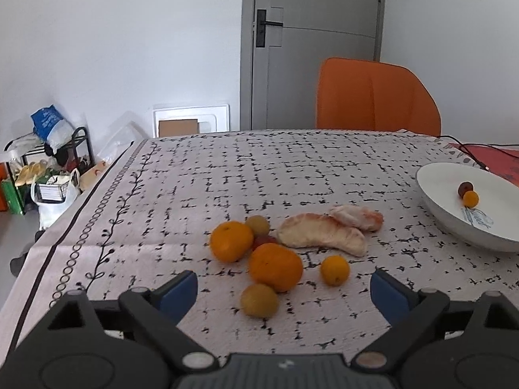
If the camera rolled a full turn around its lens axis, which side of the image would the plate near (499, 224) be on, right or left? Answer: Right.
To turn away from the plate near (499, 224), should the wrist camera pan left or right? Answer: Left.
